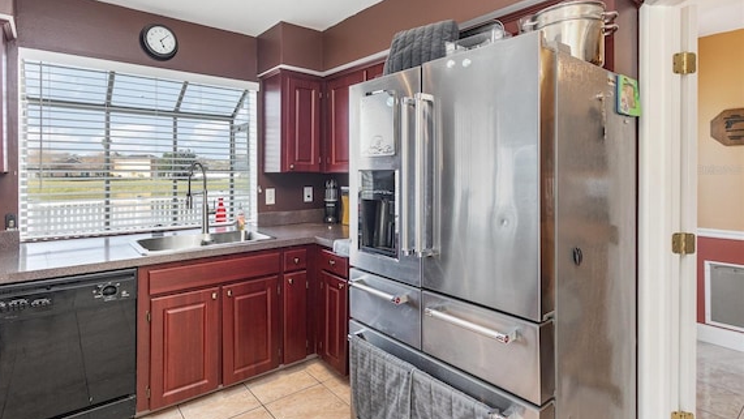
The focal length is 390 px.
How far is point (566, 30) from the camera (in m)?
1.466
